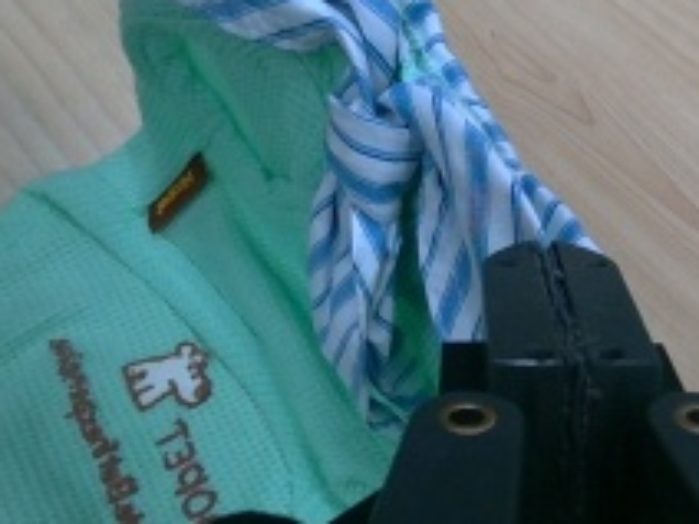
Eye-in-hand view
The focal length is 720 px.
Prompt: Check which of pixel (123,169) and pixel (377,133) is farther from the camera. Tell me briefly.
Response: Of the two, pixel (123,169) and pixel (377,133), the farther is pixel (123,169).

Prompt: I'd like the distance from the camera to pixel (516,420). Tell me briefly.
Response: The distance between the lens and pixel (516,420) is 2.7 in.

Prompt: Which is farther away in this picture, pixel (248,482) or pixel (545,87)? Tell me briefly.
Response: Out of pixel (248,482) and pixel (545,87), the one further from the camera is pixel (545,87).

